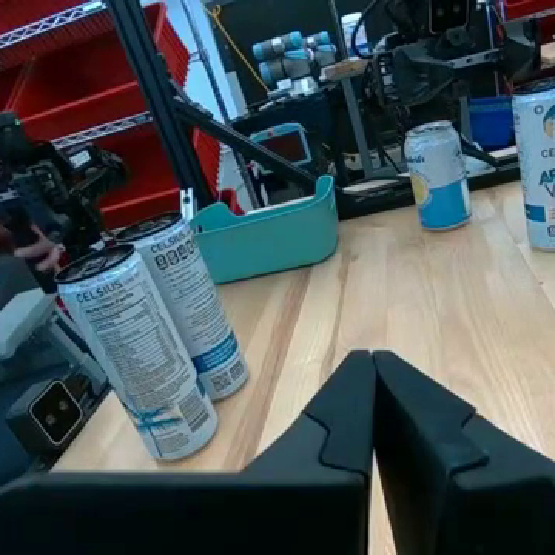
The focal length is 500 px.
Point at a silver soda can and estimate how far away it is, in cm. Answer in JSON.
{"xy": [546, 100], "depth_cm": 43.2}
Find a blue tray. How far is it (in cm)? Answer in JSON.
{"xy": [276, 239], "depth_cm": 63.2}
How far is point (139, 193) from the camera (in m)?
1.948
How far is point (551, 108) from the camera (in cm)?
43.4
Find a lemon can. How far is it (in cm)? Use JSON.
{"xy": [433, 147], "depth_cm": 57.7}
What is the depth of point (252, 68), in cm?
329.7
